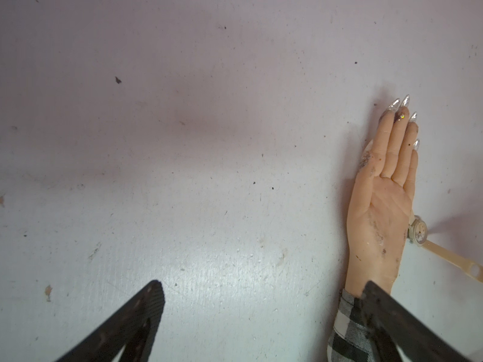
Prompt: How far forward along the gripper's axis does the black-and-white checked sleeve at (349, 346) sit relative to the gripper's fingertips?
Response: ~4.9 centimeters.

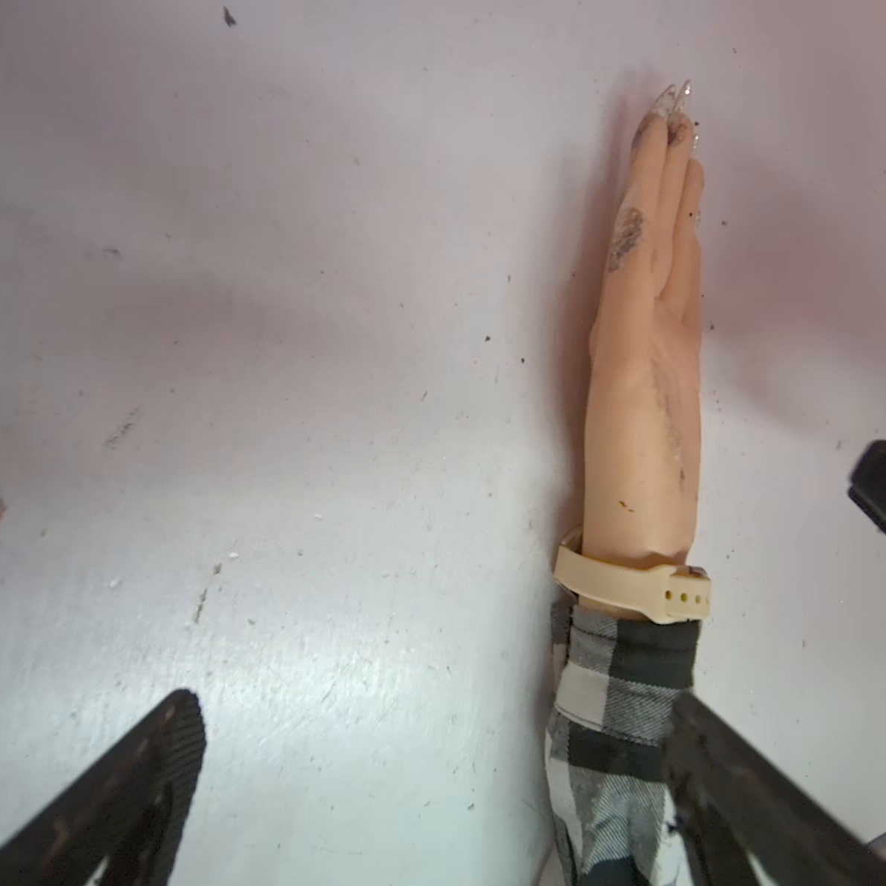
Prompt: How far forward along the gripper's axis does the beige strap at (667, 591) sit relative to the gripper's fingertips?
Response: ~7.9 centimeters.

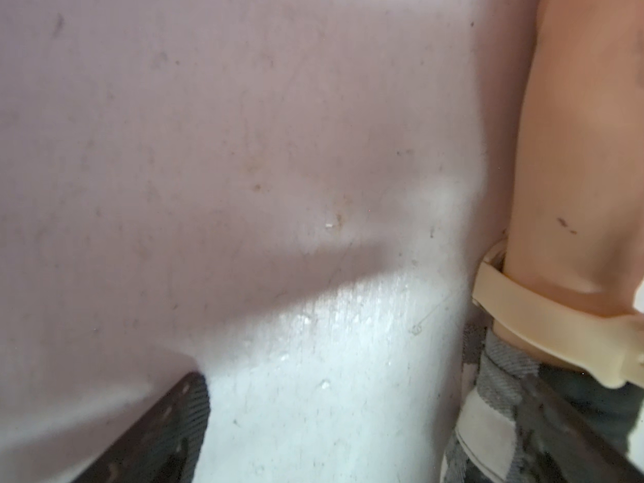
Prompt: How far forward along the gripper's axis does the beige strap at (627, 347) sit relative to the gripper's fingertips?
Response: ~1.2 centimeters.

